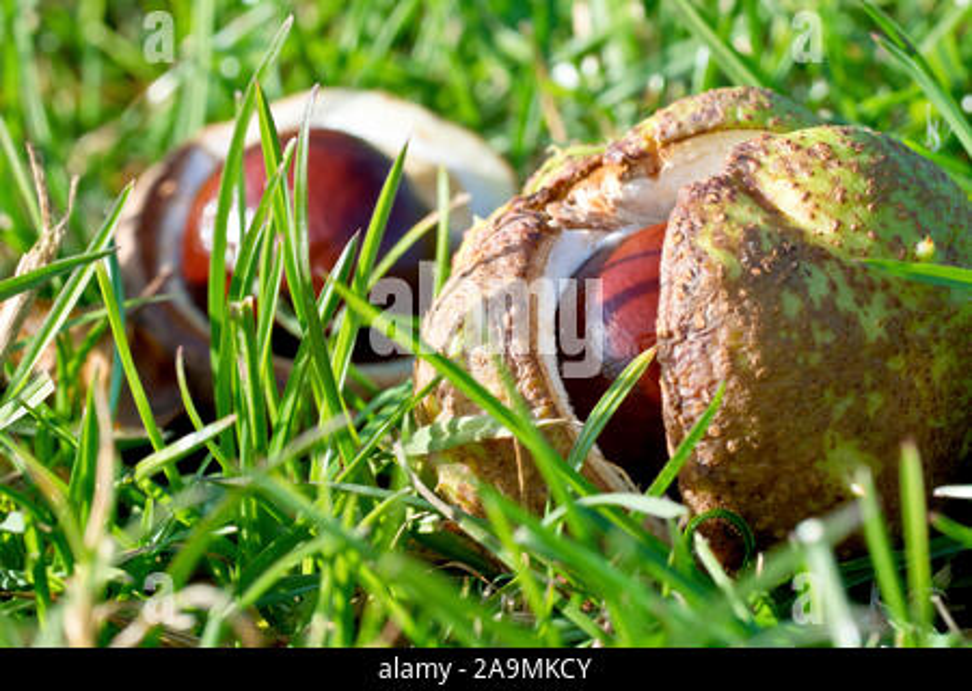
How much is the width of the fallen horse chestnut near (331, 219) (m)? 0.052 m
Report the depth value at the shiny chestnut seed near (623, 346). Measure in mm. 171 mm
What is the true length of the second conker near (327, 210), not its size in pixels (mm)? 30 mm
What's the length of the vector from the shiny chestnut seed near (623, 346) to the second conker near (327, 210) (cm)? 6.2 cm
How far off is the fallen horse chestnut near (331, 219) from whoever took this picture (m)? 0.219 m
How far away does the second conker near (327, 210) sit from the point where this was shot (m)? 0.220 m
